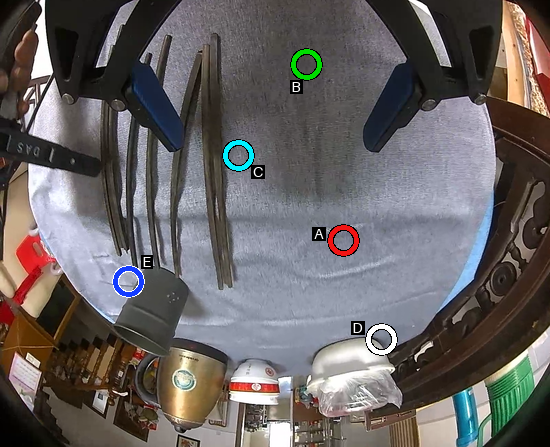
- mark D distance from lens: 354 millimetres
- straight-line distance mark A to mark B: 165 millimetres
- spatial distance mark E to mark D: 507 millimetres
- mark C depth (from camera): 165 millimetres
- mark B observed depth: 125 millimetres
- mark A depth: 206 millimetres
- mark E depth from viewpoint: 273 millimetres
